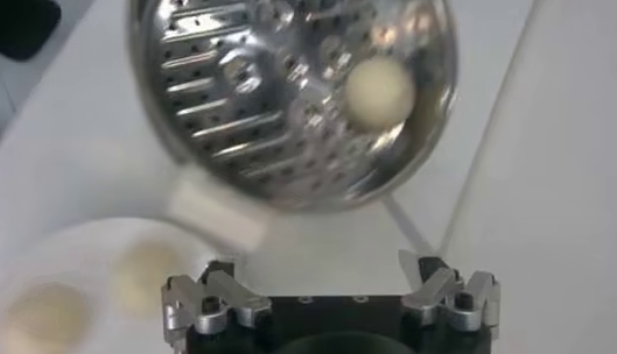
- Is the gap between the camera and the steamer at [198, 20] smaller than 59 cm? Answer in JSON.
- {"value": true}
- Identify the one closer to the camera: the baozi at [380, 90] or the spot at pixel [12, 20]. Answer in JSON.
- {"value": "baozi at [380, 90]"}
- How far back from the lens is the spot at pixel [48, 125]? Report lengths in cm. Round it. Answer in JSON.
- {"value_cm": 45}
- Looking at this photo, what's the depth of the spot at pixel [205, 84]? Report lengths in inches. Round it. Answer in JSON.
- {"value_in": 14}
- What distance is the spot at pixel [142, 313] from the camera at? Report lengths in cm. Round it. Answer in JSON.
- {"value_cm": 46}
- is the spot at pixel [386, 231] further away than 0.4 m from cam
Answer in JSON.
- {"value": true}
